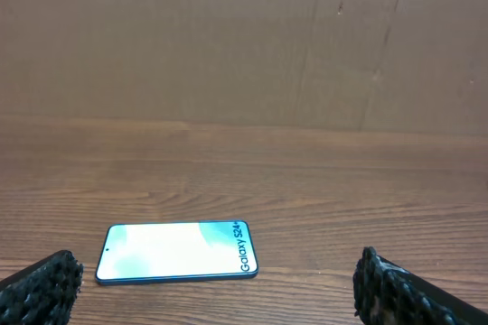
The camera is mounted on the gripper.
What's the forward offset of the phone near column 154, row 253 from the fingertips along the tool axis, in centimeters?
15.7 cm.
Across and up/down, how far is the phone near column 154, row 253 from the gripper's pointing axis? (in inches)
2.6 in to the left, then 5.6 in down.
